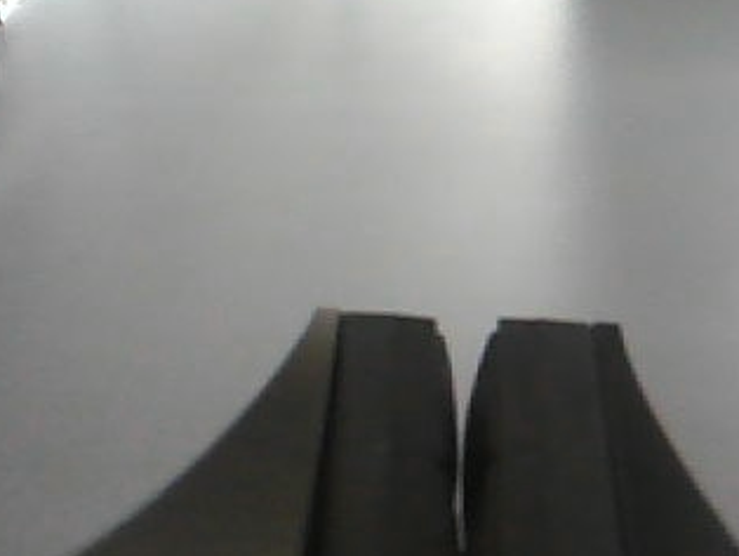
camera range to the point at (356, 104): 8.3 ft
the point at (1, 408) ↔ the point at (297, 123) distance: 3.3 ft
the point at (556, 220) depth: 6.7 ft
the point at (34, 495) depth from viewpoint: 5.0 ft
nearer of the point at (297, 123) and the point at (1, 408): The point at (1, 408)
